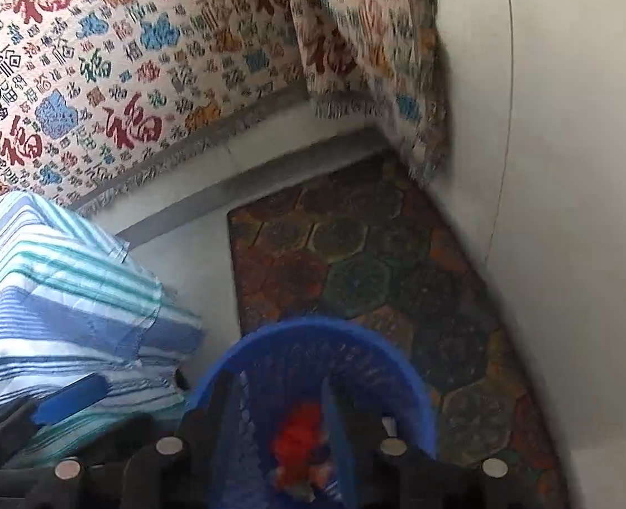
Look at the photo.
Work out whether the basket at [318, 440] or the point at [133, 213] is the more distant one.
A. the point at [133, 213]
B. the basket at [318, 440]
A
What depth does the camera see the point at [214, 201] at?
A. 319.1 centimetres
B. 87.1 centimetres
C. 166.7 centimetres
B
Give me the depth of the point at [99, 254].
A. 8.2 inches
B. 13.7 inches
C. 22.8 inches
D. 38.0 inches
B
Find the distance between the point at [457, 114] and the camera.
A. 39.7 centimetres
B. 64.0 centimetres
A
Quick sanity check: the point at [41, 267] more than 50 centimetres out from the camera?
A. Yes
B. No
B
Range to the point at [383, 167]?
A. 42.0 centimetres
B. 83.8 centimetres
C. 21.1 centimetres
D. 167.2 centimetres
B
